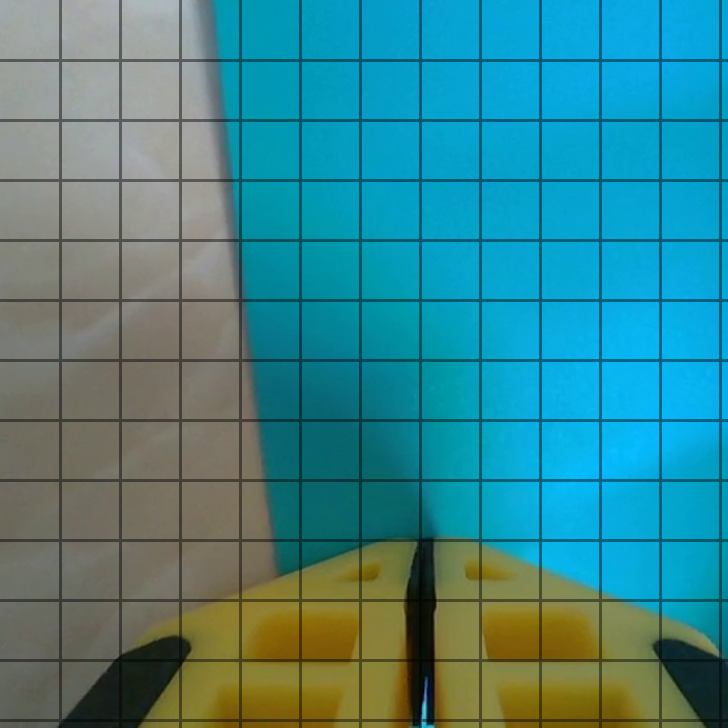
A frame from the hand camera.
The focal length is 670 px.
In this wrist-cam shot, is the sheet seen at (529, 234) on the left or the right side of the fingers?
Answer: Right
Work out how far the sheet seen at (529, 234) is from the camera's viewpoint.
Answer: 9.1 cm
